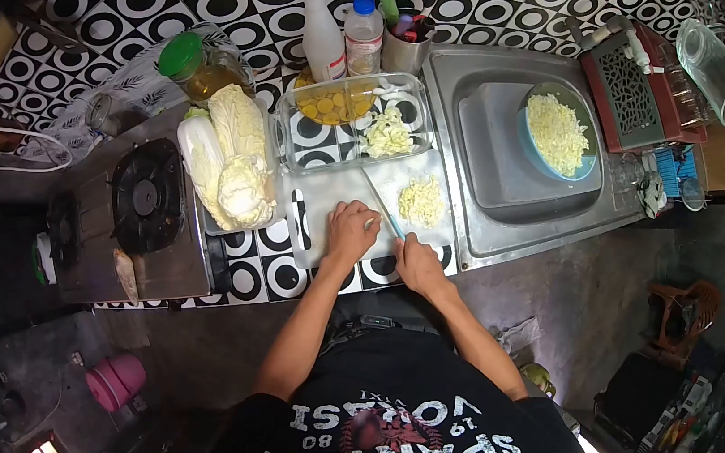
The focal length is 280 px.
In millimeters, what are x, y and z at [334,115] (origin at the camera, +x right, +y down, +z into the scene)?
(-56, -225, 526)

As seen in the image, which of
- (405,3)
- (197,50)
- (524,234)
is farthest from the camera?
(524,234)

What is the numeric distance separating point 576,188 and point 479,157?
10.44 inches

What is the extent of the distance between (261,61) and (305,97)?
0.460ft

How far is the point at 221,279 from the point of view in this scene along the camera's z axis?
52.4 centimetres

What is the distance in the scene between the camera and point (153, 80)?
0.404 m

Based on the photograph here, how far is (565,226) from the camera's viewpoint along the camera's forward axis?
21.17 inches

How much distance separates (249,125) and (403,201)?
0.316 m

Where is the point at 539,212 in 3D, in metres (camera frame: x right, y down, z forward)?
(0.473, -0.037, 0.630)

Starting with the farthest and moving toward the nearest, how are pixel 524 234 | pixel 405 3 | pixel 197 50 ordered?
pixel 524 234
pixel 405 3
pixel 197 50

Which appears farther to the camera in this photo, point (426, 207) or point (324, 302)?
point (426, 207)

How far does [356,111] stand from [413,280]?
347mm

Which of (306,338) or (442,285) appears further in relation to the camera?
(442,285)

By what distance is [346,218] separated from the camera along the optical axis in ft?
1.557

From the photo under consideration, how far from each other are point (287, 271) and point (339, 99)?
370 mm

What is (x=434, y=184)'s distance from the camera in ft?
1.739

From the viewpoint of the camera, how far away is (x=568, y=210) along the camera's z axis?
0.596 meters

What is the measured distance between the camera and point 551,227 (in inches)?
21.24

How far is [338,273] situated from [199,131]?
1.073 feet

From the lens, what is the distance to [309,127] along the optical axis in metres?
0.532

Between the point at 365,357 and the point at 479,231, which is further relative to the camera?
the point at 479,231

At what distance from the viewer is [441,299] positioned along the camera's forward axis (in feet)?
1.320

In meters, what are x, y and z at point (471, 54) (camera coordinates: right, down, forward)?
(0.259, -0.409, 0.524)
